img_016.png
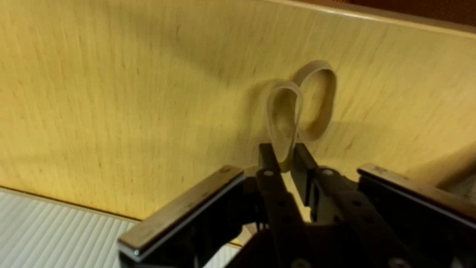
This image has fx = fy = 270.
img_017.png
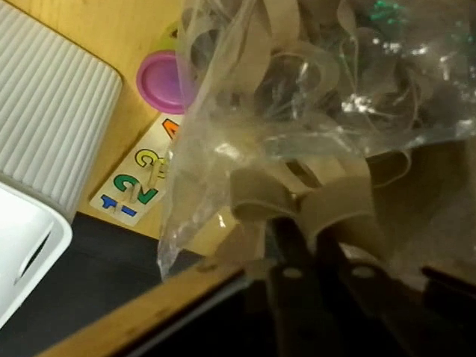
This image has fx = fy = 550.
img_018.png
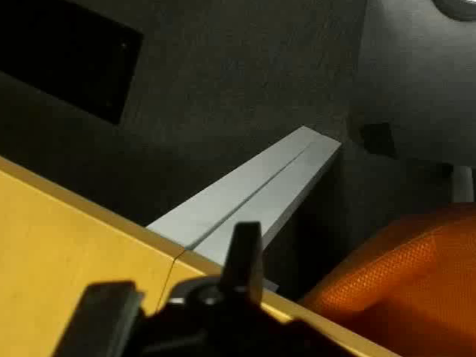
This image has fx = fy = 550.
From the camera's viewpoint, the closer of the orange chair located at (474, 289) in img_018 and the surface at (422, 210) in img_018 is the orange chair located at (474, 289) in img_018.
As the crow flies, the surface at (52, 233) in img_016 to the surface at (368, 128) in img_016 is 0.250 m.
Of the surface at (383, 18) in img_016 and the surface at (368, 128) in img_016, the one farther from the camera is the surface at (368, 128) in img_016.
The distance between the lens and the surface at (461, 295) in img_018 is 0.795 m.
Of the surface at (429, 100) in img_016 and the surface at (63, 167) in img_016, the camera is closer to the surface at (429, 100) in img_016.
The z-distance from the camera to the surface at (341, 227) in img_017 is 0.162 m.
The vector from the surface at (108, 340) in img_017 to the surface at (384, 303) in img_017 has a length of 0.055 m.
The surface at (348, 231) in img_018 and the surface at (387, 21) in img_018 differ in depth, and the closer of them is the surface at (387, 21) in img_018.
